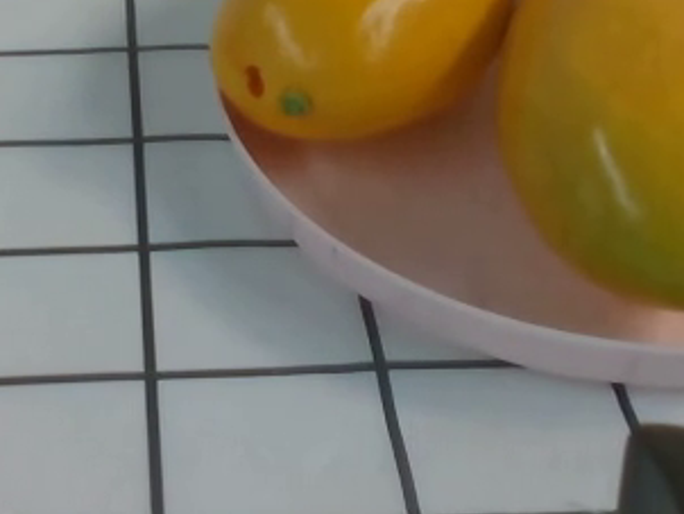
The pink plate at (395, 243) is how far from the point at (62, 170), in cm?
8.4 centimeters
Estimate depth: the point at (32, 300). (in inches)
11.7 inches
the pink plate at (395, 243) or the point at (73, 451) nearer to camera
the point at (73, 451)
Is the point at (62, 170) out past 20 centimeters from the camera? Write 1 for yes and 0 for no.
1
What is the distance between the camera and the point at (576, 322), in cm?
30.1 centimeters
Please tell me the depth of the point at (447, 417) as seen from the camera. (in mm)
281 millimeters
